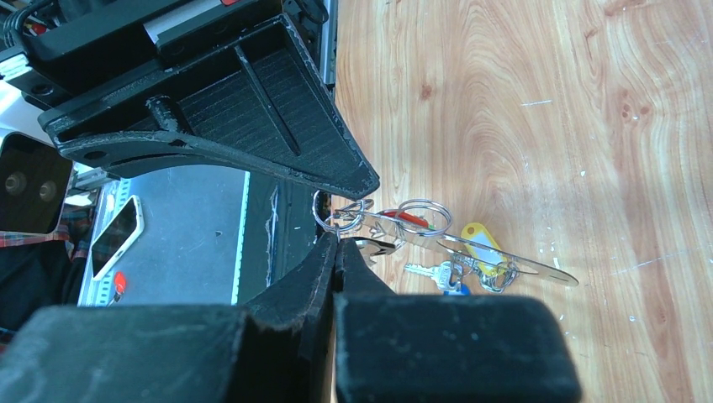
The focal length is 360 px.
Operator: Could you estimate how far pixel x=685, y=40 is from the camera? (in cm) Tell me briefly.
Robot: Pixel x=685, y=40 sits 25.2 cm from the camera.
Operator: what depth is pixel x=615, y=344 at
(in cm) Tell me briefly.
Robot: In this image, the depth of pixel x=615, y=344 is roughly 23.5 cm.
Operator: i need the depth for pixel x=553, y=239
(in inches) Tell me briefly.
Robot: From the viewpoint of this photo, pixel x=553, y=239 is 10.6 in away.
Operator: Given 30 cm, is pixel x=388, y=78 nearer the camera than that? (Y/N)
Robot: N
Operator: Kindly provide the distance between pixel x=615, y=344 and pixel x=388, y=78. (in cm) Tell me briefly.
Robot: The straight-line distance between pixel x=615, y=344 and pixel x=388, y=78 is 30.8 cm.
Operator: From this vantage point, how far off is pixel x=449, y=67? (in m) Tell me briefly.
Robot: Pixel x=449, y=67 appears at a camera distance of 0.354 m.
